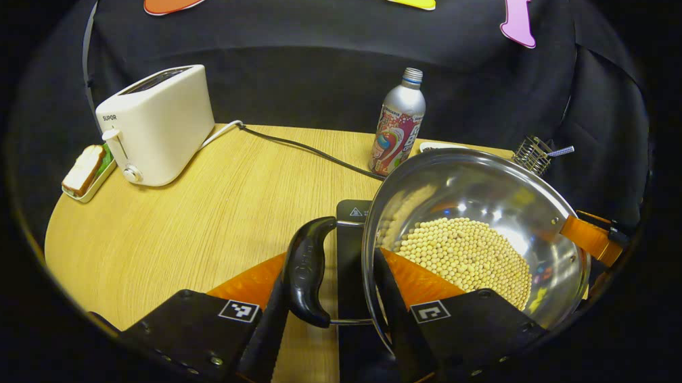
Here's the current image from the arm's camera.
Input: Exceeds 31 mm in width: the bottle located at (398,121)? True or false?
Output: True
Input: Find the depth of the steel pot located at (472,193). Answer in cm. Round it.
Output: 24 cm
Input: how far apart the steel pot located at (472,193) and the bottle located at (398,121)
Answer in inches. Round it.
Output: 6 in
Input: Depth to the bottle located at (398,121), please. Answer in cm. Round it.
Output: 27 cm
